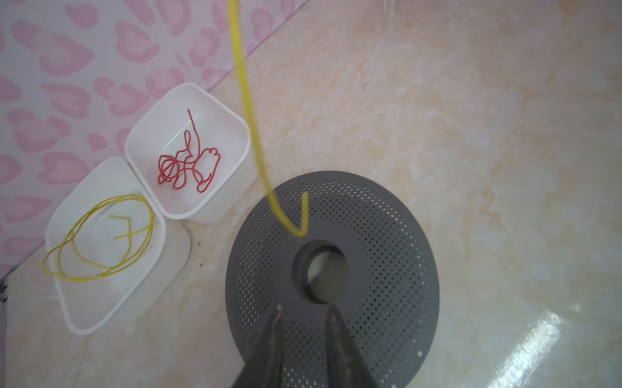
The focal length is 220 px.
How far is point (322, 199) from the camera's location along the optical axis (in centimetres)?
23.2

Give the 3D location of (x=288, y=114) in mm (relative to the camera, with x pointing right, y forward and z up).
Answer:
(-25, 384, 131)

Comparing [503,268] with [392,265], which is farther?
[503,268]

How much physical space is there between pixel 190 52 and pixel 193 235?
0.353 meters

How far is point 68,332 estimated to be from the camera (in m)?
0.345

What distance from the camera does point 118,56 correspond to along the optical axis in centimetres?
38.4

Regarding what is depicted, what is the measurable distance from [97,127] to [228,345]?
1.487 feet

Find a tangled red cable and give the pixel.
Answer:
(172,170)

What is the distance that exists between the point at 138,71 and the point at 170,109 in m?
0.092

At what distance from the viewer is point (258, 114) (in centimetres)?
40.5

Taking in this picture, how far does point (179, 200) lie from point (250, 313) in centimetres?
23.7

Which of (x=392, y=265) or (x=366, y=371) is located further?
(x=392, y=265)

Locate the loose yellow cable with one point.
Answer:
[248, 100]

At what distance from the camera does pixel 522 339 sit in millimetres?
198

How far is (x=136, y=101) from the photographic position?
43.7 cm

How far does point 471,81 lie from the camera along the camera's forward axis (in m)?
0.308

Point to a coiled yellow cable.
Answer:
(77,278)

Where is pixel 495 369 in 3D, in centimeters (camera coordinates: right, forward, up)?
(17.4, 19.6, -14.8)

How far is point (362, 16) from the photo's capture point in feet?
1.396

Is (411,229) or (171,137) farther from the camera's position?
(171,137)
